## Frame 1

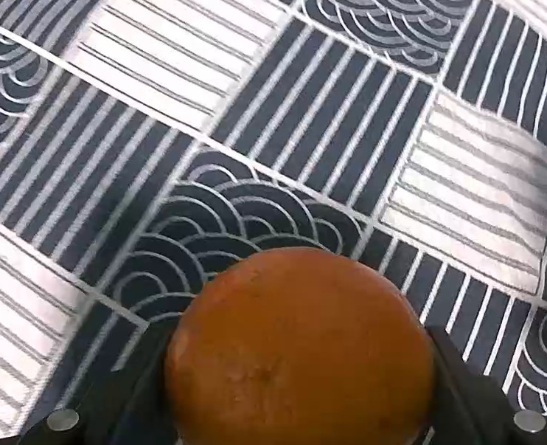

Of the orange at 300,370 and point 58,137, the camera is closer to the orange at 300,370.
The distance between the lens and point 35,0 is 17.9 cm.
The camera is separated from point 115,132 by 17.5 cm.
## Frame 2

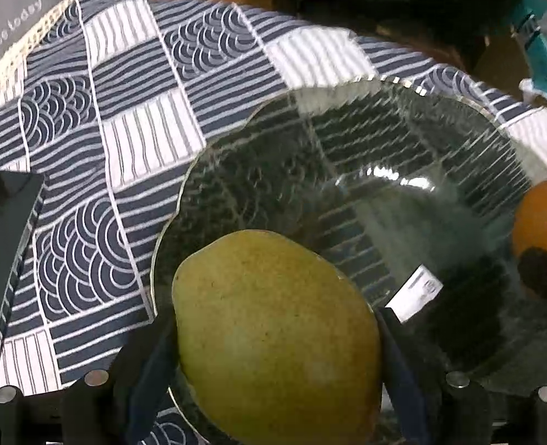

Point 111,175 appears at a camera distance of 22.1 cm.
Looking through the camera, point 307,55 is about 24.0 cm away.
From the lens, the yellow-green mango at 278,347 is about 8.2 cm away.
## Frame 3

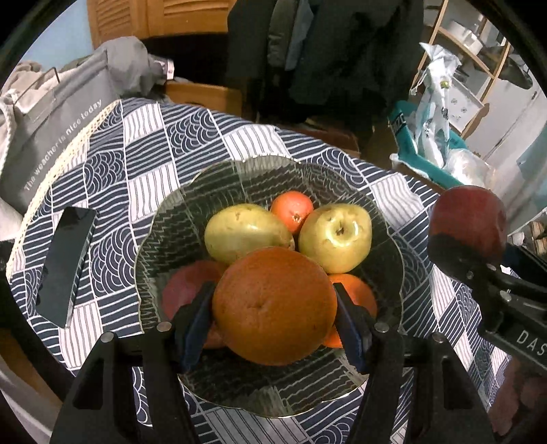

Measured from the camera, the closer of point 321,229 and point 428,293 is point 321,229.
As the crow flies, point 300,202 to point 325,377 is 18.1 cm.
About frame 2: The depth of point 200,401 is 8.8 cm.
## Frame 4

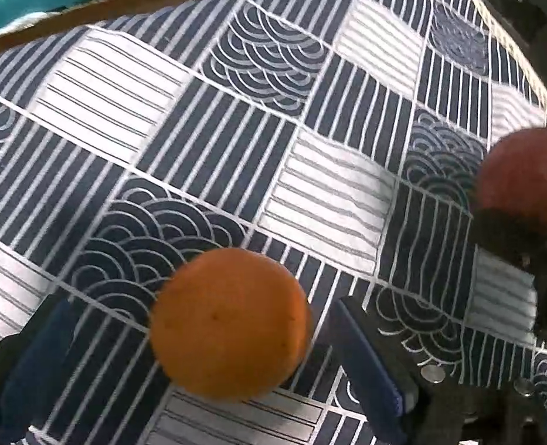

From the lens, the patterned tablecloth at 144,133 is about 19.2 cm away.
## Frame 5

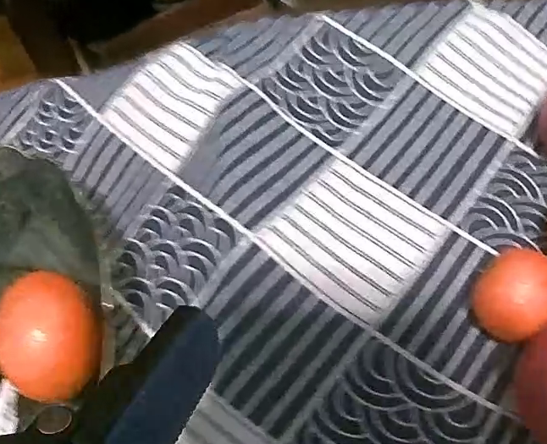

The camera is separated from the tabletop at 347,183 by 28.7 cm.
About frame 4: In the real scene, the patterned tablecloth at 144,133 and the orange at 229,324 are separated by 12.5 cm, point to point.
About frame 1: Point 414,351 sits 9.1 cm from the camera.
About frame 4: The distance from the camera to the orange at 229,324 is 12.4 cm.
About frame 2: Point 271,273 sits 9.4 cm from the camera.
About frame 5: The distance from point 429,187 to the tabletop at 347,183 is 4.6 cm.
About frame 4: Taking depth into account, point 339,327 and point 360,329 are 1.4 cm apart.
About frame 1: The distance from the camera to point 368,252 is 16.5 cm.
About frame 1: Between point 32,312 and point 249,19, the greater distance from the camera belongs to point 249,19.
